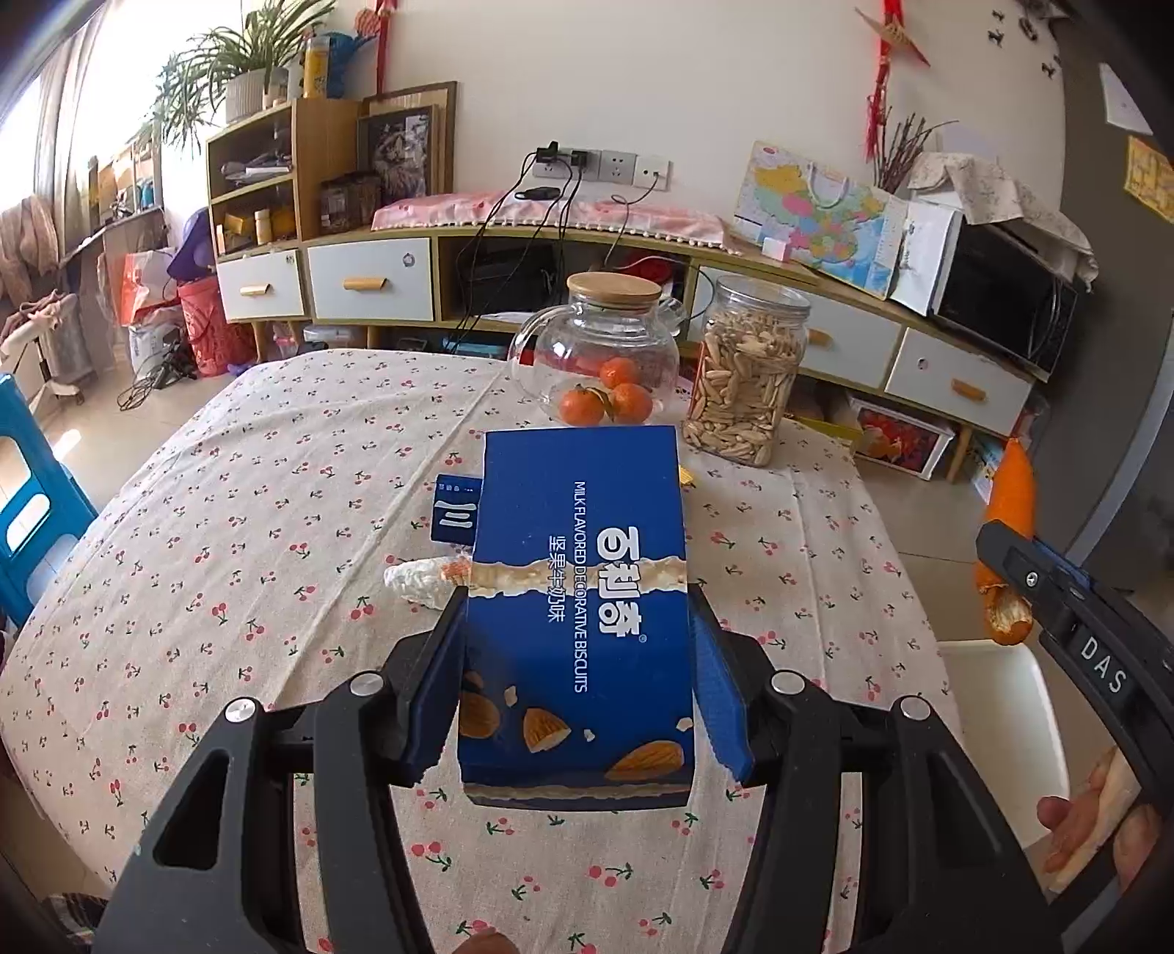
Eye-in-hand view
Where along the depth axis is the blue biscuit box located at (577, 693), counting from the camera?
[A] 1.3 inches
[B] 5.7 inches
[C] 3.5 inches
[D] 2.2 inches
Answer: [C]
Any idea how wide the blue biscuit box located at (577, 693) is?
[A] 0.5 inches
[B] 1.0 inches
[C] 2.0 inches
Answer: [C]
